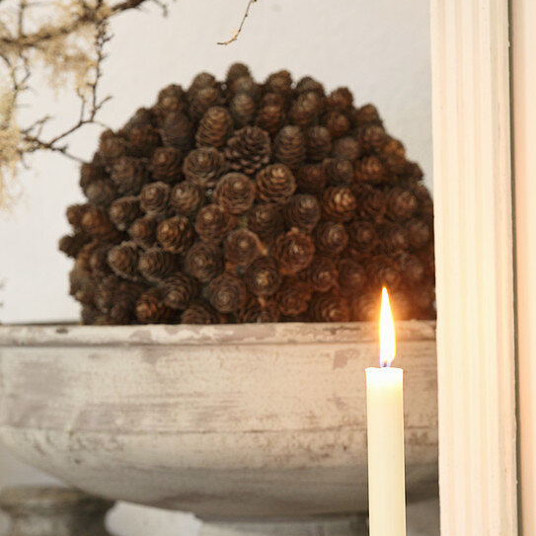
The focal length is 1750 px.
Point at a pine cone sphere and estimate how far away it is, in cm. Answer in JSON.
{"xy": [250, 210], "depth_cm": 131.6}
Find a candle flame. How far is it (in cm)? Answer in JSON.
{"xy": [386, 332], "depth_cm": 99.4}
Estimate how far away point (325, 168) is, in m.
1.35
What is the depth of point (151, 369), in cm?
125.1
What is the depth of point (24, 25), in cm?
172.1
